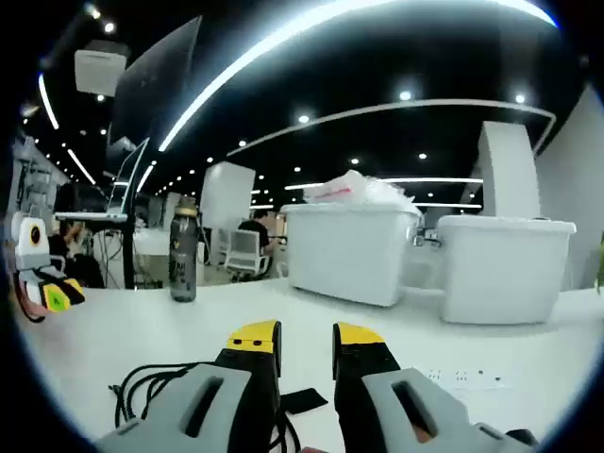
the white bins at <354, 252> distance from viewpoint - 20.4 in
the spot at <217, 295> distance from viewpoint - 18.6 in
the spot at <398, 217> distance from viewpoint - 17.7 in
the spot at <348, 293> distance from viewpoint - 21.0 in
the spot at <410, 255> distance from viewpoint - 21.0 in
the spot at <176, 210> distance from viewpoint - 15.2 in
